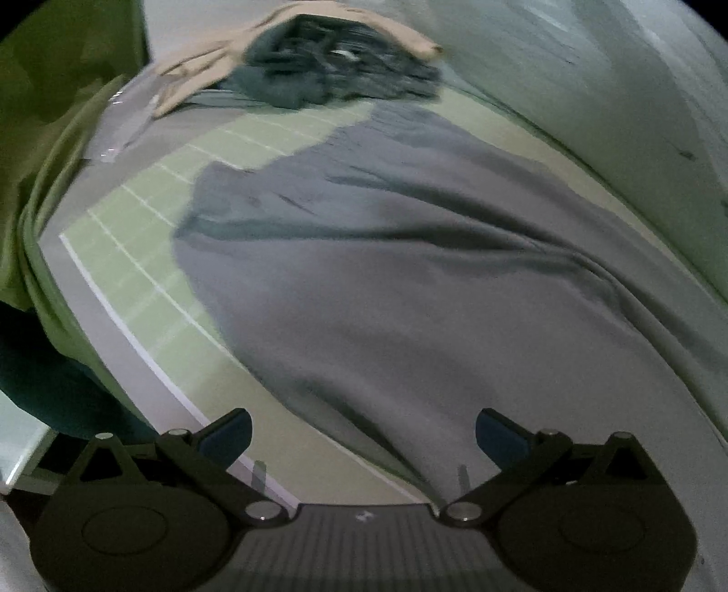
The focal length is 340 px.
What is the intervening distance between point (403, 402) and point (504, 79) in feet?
1.845

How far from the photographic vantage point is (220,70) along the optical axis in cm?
35.6

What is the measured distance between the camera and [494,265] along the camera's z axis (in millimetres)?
250

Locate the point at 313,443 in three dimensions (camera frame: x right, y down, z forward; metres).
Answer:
(-0.030, 0.065, 0.179)

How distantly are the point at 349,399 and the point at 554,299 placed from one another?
0.182 m

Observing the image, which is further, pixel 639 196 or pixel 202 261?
pixel 639 196

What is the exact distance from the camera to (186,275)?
8.77 inches

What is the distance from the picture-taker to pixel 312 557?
0.046 metres

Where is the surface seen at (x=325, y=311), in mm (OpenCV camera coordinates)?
(-27, -9, 214)

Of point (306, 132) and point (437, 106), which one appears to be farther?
point (437, 106)

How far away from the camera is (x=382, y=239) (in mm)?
251

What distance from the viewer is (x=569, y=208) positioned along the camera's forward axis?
29.5 cm

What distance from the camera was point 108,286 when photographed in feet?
0.691

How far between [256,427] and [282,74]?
0.430 metres

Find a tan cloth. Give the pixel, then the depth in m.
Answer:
[196, 73], 0.356 m

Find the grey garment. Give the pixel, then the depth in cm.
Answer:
(410, 296), 22.8 cm

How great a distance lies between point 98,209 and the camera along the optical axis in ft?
0.827

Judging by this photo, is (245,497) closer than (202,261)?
Yes

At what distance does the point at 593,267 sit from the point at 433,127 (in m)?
0.247
